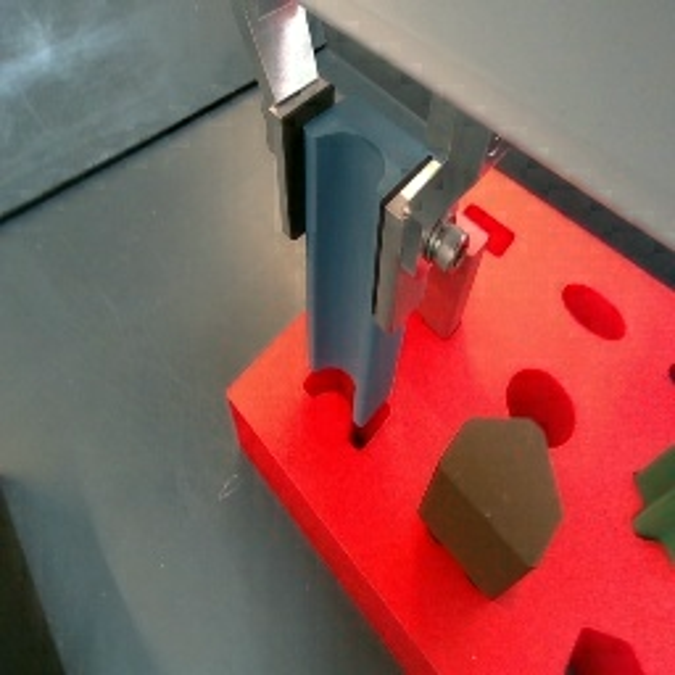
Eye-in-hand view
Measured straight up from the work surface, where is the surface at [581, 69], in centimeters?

20.8

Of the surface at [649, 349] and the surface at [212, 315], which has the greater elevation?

surface at [649, 349]

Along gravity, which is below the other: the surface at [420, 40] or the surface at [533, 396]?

surface at [533, 396]

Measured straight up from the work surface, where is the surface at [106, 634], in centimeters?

0.0

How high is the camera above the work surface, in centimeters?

23.8

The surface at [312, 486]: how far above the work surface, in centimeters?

4.9

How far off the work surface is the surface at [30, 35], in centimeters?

6.7

